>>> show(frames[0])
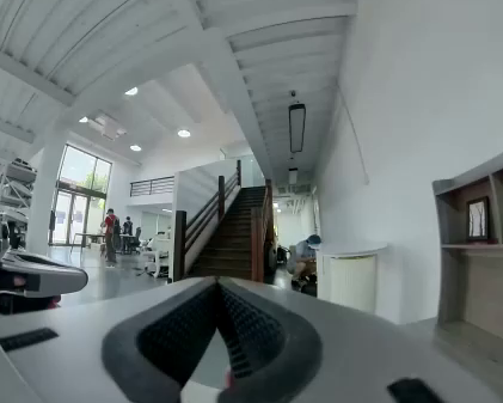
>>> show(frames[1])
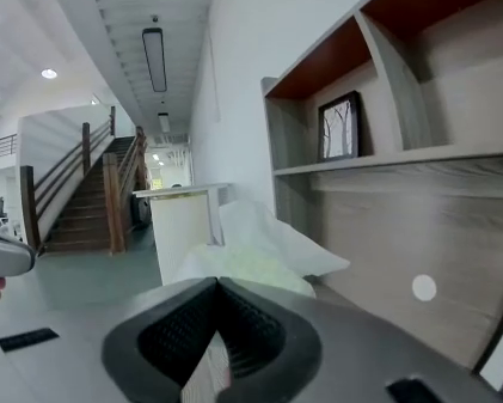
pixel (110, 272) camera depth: 153 cm
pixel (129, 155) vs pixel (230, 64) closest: Pixel (230, 64)
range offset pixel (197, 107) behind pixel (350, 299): 203 cm
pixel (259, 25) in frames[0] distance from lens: 109 cm
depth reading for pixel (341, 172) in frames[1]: 41 cm
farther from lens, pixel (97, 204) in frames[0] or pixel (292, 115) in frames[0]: Pixel (97, 204) in frames[0]
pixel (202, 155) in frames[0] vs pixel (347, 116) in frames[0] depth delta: 340 cm
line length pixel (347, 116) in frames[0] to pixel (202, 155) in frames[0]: 431 cm
